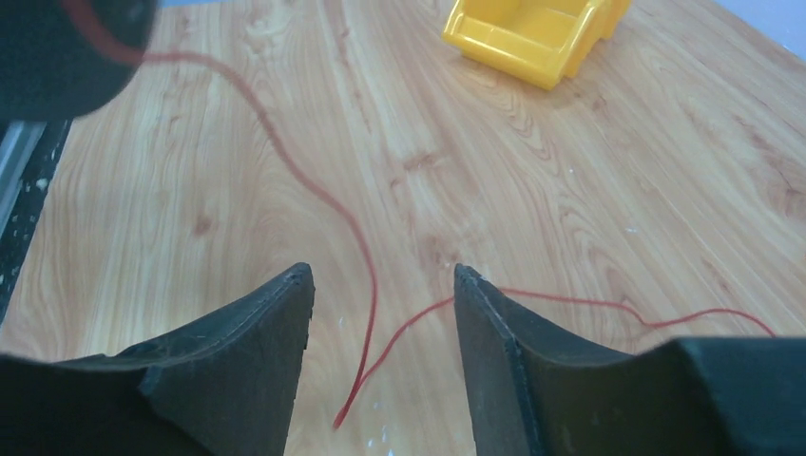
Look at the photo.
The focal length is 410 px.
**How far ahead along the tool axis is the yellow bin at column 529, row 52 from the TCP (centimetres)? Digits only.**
25.8

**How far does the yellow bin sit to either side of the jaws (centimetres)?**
right by 11.8

